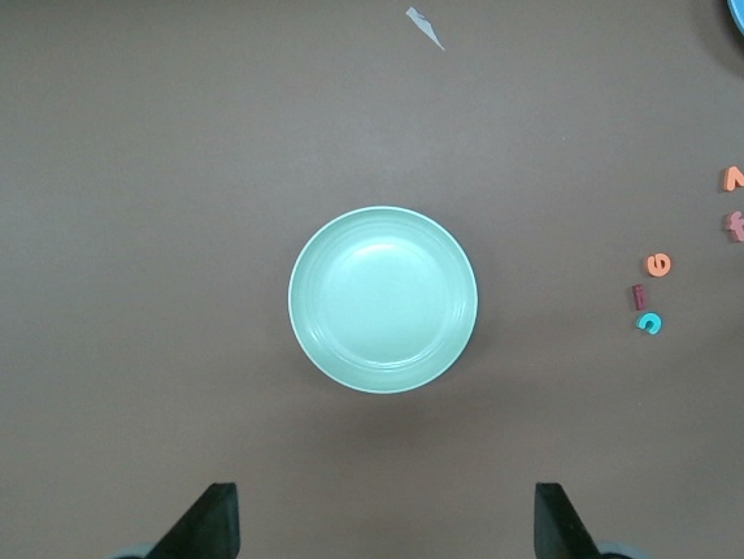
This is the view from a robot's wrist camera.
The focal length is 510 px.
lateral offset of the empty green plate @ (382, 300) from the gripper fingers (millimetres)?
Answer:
Left by 31 mm
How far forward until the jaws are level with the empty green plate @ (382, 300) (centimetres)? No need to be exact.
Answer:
39 cm
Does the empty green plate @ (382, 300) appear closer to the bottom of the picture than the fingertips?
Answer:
No
